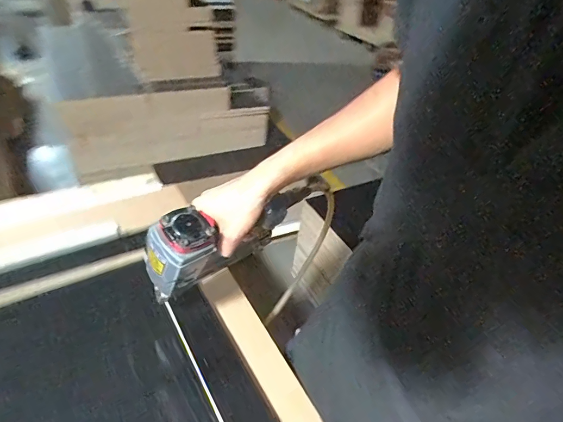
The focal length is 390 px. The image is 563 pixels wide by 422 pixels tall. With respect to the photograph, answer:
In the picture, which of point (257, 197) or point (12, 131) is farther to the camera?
point (12, 131)

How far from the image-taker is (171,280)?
44.1 cm

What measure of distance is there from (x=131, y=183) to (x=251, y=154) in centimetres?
88.8

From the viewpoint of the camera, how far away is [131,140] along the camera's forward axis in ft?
4.597

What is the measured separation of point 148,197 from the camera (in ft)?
2.852

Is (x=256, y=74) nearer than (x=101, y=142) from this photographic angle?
No

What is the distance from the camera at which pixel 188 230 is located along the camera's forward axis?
425 mm

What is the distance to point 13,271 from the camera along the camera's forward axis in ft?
2.041

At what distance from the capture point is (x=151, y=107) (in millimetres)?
1364

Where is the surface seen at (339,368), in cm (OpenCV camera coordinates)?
(5.8, 15.9, 38.9)

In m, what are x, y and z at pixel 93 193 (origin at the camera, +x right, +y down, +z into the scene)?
(-0.407, -0.037, 0.837)

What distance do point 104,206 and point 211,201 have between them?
0.453 metres

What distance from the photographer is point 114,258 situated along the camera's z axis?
660 mm

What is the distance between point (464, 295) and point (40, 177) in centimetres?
244.8

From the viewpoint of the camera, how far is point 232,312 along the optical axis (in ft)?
2.055

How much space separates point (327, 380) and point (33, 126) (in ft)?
7.455

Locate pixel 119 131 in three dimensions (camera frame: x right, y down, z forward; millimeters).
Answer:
(-570, -278, 1357)

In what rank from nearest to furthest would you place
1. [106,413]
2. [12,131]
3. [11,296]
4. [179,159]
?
[106,413] → [11,296] → [179,159] → [12,131]

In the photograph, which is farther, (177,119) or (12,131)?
(12,131)

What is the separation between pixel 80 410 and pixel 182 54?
1285 mm

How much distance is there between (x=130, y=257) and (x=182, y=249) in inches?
11.87

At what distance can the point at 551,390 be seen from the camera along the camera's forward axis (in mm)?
228

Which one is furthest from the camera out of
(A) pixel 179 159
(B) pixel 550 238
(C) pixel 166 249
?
(A) pixel 179 159
